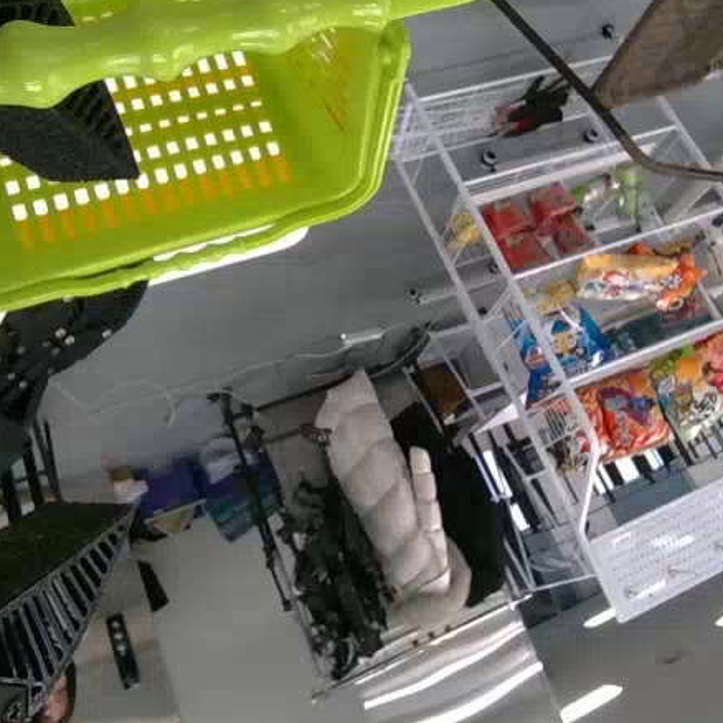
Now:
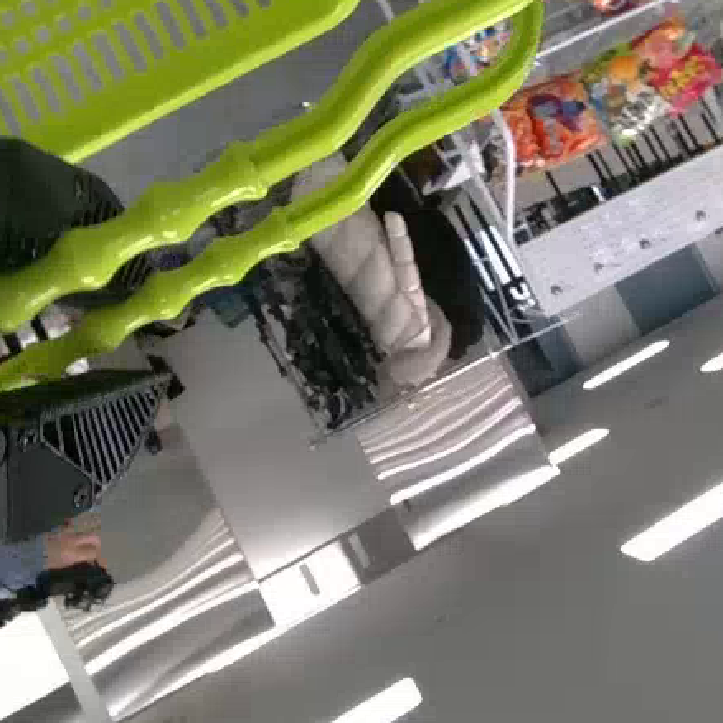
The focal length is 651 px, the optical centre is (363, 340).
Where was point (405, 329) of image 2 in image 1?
[423, 570]
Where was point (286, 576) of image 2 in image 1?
out of view
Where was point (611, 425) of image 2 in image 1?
[625, 681]
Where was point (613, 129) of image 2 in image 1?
[680, 425]
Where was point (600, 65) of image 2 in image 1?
[667, 363]
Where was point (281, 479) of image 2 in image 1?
out of view
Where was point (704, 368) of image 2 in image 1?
[720, 623]
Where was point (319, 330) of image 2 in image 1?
[333, 566]
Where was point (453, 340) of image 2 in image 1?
[471, 587]
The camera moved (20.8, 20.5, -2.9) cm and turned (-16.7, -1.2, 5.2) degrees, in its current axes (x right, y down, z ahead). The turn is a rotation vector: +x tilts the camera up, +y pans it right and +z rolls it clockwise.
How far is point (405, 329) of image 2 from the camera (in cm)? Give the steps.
Match in image 1: (423, 570)
Lens distortion: small
Without the rotation = (423, 570) rotated by (16.7, 1.2, -5.2) degrees = (444, 365)
Shift in x = 444 - 405 = 39 px
Pixels from centre = 444 - 363 = 81 px
Depth = (focal length * move right - pixels from centre * move ahead) / shift = (651 * 20.8 - 81 * (-2.9)) / 39 = (13540.8 - (-234.9)) / 39 = 13775.7 / 39 = 353.2 cm
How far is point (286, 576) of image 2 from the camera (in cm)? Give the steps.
Match in image 1: out of view, so can't triangulate
Depth ~ 374.8 cm
